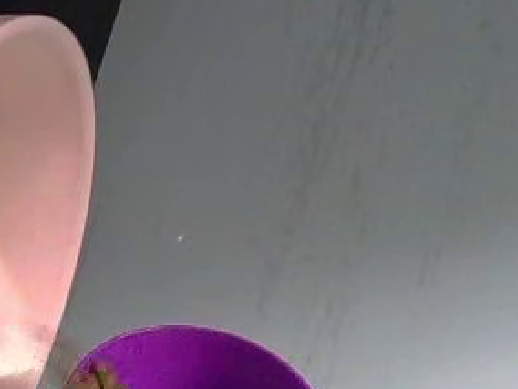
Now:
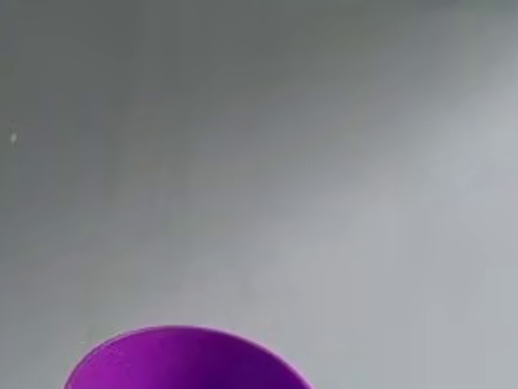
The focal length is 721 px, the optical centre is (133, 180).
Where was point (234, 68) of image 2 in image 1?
[416, 217]
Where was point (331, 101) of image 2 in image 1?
[513, 273]
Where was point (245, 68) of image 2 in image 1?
[427, 220]
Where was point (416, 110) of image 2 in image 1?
out of view
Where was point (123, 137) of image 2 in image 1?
[288, 261]
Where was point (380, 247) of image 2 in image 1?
out of view
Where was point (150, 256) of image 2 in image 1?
hidden
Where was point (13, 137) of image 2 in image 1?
[180, 237]
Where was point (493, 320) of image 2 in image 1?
out of view
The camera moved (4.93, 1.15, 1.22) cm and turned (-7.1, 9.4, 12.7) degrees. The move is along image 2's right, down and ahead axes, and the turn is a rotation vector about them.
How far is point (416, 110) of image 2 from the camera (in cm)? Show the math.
Match in image 1: out of view, so can't triangulate
Depth ≈ 71.4 cm
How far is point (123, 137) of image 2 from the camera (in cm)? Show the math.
Match in image 1: (288, 261)
Lens distortion: small
Corrected for the turn = (288, 261) rotated by (7.1, -9.4, -12.7) degrees = (172, 149)
Disparity in x = 172 − 123 = 49 px
Pixels from centre = 172 − 133 = 39 px
Depth = (focal length × move right − pixels from centre × move ahead) ÷ disparity = (721 × 4.93 − 39 × 1.22) ÷ 49 = (3554.53 − 47.58) ÷ 49 = 3506.95 ÷ 49 = 71.6 cm
